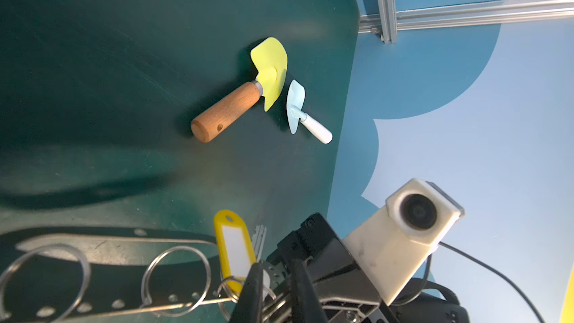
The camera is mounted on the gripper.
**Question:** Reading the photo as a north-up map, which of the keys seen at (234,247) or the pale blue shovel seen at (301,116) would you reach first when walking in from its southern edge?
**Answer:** The keys.

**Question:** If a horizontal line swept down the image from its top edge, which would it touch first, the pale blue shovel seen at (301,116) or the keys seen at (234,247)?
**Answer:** The pale blue shovel.

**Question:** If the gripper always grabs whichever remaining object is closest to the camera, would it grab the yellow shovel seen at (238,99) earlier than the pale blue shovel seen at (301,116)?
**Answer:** Yes.

